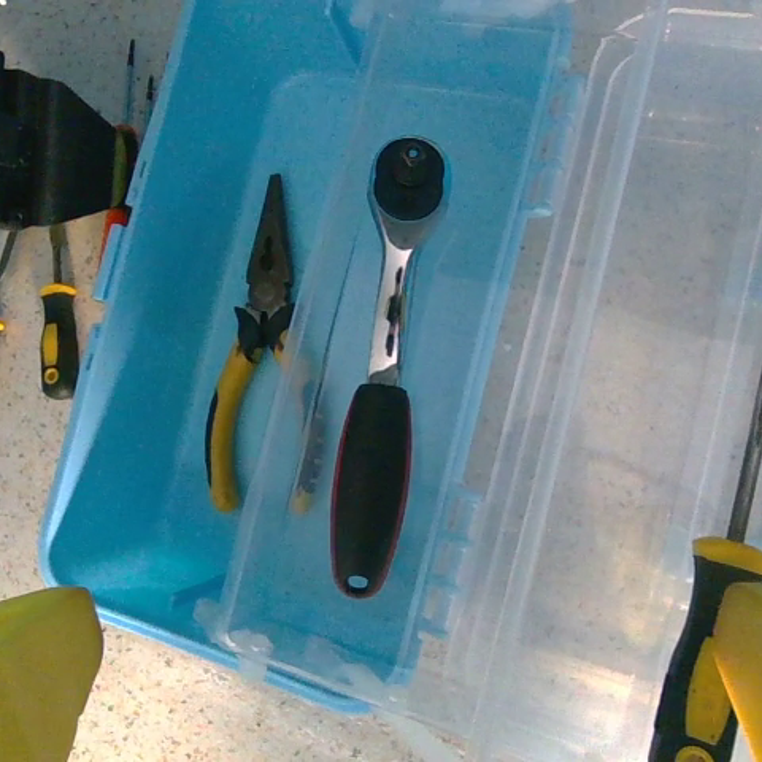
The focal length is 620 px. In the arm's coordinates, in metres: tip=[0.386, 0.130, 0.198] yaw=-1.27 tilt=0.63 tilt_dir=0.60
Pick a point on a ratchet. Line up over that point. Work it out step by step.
Ratchet: at (378, 381)
Going straight down, the gripper lands at: (478, 536)
Offset right in the picture ~ -0.029 m
Offset up in the picture ~ 0.051 m
Picture right, in the arm's axes = (cos(yaw), sin(yaw)) = (cos(-1.27), sin(-1.27)) = (0.296, -0.955)
Picture up, in the arm's axes = (-sin(yaw), cos(yaw)) = (0.955, 0.296)
Move = offset right * picture right + offset up * picture up = -0.029 * (0.296, -0.955) + 0.051 * (0.955, 0.296) = (0.040, 0.043) m
Goal = tip + move = (0.386, 0.130) + (0.040, 0.043) = (0.426, 0.173) m
Distance to move = sqrt(0.040**2 + 0.043**2) = 0.059 m
Already lined up (within 0.02 m)? 0.059 >= 0.02, so no
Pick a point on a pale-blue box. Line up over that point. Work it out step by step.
Pale-blue box: at (148, 477)
Going straight down, the gripper lands at: (478, 536)
Offset right in the picture ~ -0.155 m
Offset up in the picture ~ 0.020 m
Picture right, in the arm's axes = (cos(yaw), sin(yaw)) = (cos(-1.27), sin(-1.27)) = (0.296, -0.955)
Picture up, in the arm's axes = (-sin(yaw), cos(yaw)) = (0.955, 0.296)
Move = offset right * picture right + offset up * picture up = -0.155 * (0.296, -0.955) + 0.020 * (0.955, 0.296) = (-0.027, 0.154) m
Goal = tip + move = (0.386, 0.130) + (-0.027, 0.154) = (0.359, 0.284) m
Distance to move = sqrt((-0.027)**2 + 0.154**2) = 0.156 m
Already lined up (within 0.02 m)? 0.156 >= 0.02, so no
